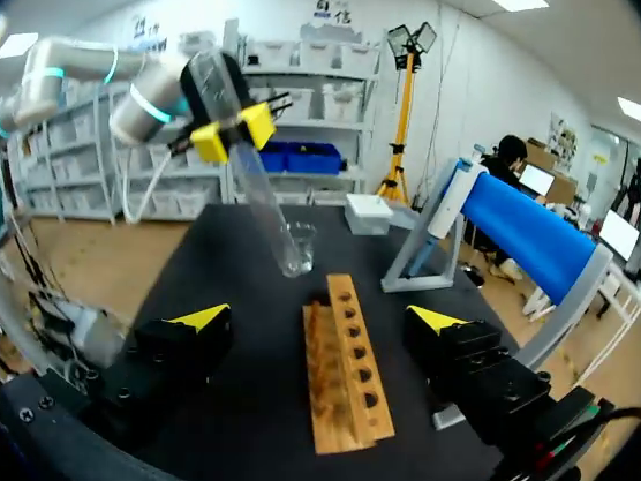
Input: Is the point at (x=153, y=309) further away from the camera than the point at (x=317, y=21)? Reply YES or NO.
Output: NO
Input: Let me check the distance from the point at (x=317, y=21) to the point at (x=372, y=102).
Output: 0.99 m
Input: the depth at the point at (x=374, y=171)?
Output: 2.40 m
